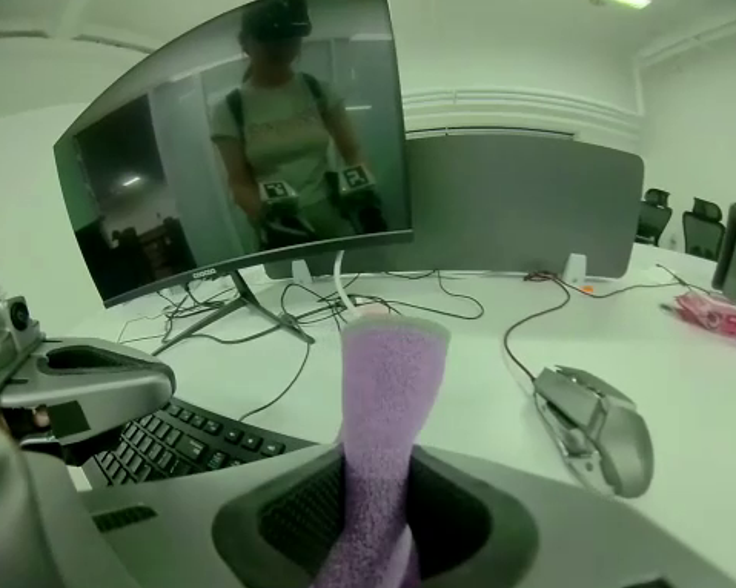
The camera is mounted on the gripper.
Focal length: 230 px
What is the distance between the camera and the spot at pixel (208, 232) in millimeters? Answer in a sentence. Its depth is about 302 mm.
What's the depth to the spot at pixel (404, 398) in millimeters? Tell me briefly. 93 mm from the camera.
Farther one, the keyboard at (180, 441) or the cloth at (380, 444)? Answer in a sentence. The keyboard is the farther one.
